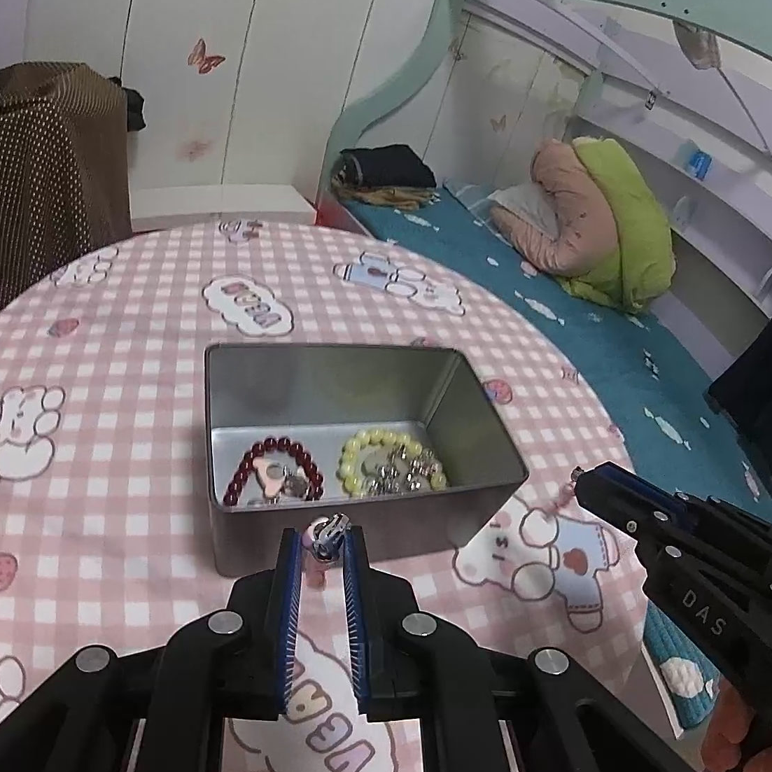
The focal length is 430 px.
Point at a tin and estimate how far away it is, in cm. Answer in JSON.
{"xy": [254, 531], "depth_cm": 16.6}
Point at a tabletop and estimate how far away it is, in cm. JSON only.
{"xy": [100, 524], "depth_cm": 20.5}
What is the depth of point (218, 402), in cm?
23.7
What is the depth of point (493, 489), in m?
0.18
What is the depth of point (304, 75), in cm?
114.1
